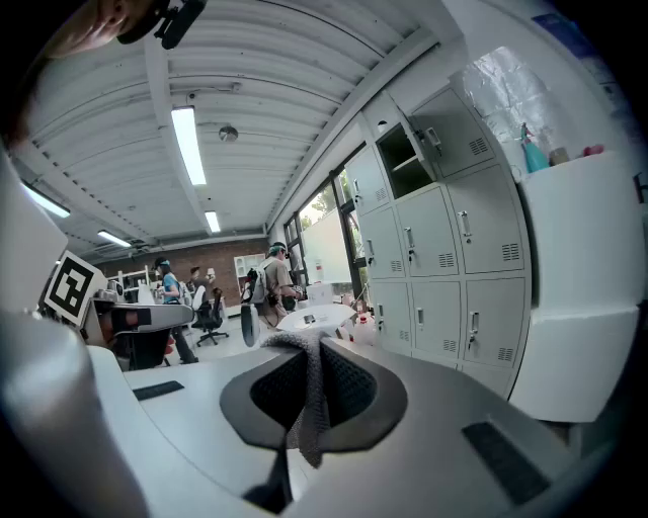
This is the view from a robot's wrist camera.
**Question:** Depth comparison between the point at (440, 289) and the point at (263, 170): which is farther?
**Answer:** the point at (263, 170)

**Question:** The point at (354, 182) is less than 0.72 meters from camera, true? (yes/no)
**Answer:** no

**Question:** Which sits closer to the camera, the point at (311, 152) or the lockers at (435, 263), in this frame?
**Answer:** the lockers at (435, 263)

